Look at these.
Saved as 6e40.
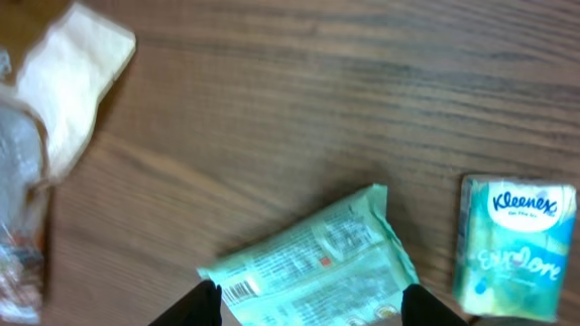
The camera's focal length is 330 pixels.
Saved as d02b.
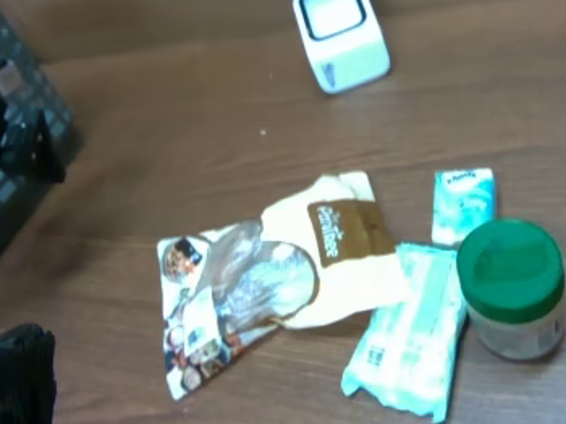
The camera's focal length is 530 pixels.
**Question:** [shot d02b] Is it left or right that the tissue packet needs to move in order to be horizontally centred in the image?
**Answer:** left

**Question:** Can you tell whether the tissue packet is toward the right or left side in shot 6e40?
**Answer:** right

